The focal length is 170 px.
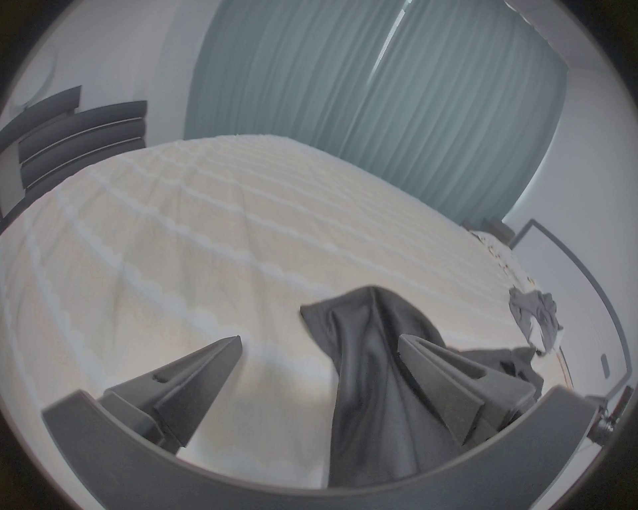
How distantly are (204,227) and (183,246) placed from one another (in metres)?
0.038

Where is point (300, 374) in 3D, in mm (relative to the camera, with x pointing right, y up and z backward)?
(-13, -86, -108)

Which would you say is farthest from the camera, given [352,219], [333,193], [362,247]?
[333,193]

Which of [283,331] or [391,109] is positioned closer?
[283,331]

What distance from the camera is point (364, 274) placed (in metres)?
0.217

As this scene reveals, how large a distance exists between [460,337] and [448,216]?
154.0cm

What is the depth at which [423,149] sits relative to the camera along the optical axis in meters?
1.063

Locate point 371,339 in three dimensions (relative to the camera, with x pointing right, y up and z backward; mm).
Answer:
(44, -70, -130)

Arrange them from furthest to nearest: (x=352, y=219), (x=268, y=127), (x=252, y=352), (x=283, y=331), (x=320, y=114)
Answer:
(x=268, y=127), (x=320, y=114), (x=352, y=219), (x=283, y=331), (x=252, y=352)

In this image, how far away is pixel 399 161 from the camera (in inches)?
45.84

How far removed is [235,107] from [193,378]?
1.862 m

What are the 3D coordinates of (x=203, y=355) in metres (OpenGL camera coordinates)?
(-0.054, -0.047, -0.064)

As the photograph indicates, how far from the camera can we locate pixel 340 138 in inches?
46.13

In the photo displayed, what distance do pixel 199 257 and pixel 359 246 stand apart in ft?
0.697

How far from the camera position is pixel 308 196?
13.39 inches

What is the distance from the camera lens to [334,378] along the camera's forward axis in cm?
11.4

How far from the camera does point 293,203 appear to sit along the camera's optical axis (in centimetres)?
29.2

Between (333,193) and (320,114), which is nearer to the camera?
(333,193)

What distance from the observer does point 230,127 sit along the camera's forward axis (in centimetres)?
125.0

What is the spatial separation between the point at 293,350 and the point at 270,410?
4.6 centimetres

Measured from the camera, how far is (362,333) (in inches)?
5.15

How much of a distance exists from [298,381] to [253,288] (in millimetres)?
85

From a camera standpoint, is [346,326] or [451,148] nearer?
[346,326]
